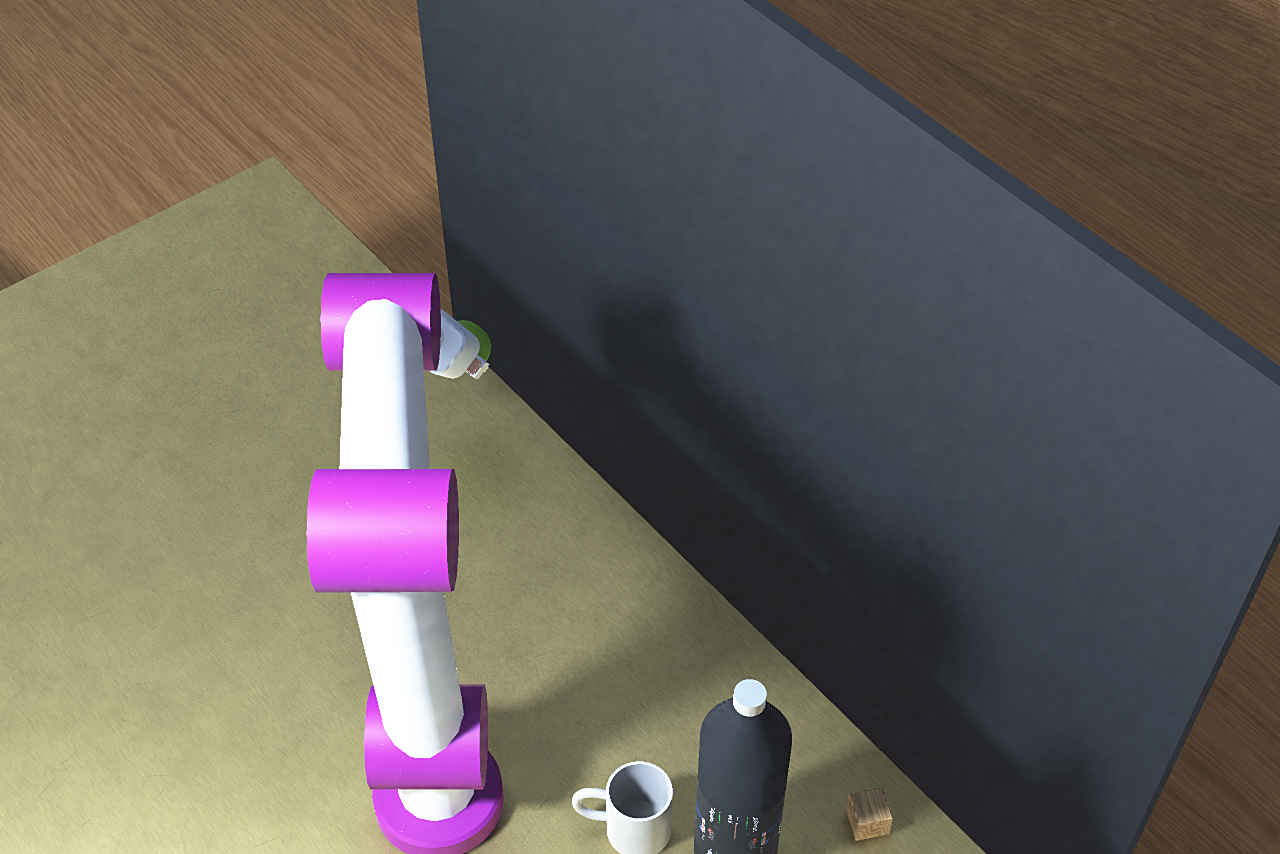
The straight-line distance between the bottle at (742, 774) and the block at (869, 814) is 0.25 m.
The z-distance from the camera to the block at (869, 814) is 1.85 m.
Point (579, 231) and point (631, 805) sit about 0.93 m from each other.
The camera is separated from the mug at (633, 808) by 1.89 m.
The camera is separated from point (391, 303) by 1.83 m.
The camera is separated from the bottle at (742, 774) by 1.66 m.
